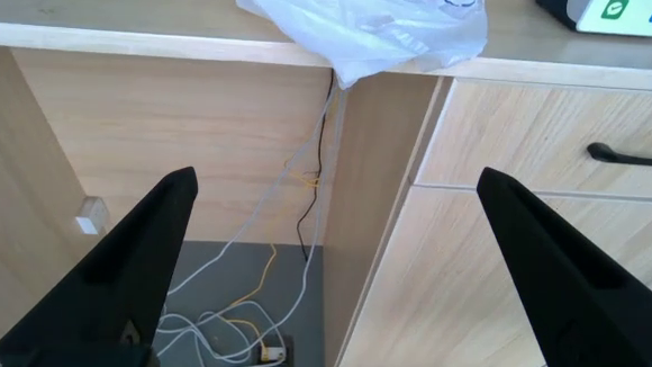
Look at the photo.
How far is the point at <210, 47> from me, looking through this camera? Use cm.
27.9 cm

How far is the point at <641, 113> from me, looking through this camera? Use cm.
33.8 cm

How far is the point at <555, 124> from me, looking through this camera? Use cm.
34.4 cm

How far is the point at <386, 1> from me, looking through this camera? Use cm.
26.9 cm

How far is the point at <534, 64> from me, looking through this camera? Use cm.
30.2 cm

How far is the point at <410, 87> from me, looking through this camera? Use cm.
42.0 cm

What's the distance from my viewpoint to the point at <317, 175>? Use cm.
102.5 cm

